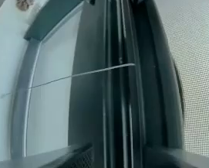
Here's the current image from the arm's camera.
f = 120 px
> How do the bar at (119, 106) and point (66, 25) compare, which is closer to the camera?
bar at (119, 106)
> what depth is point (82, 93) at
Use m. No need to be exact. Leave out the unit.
0.17
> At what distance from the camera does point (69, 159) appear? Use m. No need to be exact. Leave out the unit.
0.07
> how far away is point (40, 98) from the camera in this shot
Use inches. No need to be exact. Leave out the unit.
22
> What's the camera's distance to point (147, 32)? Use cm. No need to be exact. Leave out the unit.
13
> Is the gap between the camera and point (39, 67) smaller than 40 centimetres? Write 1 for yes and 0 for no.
0
